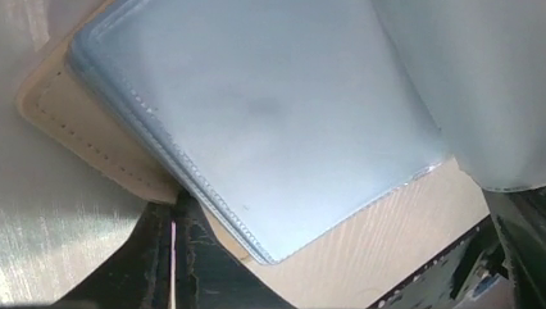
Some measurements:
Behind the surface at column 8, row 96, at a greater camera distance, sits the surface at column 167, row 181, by 4 cm.
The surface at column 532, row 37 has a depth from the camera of 13 cm.
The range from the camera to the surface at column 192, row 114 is 12 cm.
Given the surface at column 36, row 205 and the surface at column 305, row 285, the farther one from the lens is the surface at column 305, row 285.
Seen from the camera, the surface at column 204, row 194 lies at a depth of 14 cm.
